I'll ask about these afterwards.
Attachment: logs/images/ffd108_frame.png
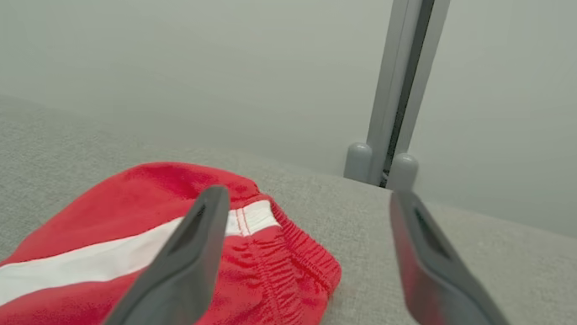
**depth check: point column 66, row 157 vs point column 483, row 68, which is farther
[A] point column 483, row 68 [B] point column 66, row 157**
A

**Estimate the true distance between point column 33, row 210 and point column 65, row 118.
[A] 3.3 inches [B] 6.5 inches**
B

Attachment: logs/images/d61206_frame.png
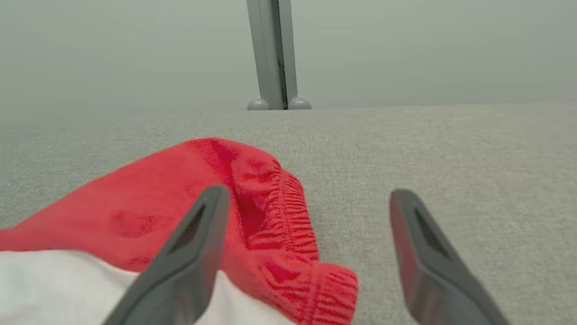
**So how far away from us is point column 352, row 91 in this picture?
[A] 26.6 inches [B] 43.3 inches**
A

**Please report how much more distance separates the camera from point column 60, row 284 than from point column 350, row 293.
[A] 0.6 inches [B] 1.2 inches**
B

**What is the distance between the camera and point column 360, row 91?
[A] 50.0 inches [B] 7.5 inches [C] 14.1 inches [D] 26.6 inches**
D

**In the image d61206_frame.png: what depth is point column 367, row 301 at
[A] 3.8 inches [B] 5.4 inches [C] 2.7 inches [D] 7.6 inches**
D

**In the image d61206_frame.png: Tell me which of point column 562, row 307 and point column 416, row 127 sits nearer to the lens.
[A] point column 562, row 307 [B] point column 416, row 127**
A

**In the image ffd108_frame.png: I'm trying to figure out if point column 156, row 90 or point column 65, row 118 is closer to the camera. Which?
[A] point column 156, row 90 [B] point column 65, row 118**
B

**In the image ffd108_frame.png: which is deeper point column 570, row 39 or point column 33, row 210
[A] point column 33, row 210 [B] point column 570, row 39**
B

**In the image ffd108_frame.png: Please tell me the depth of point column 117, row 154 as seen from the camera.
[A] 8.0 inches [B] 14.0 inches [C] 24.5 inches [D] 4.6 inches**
B

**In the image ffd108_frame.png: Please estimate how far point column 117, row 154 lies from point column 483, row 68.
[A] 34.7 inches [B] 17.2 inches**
B

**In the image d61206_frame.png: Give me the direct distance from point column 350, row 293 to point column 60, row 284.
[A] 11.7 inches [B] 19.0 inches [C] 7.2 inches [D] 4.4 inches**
D

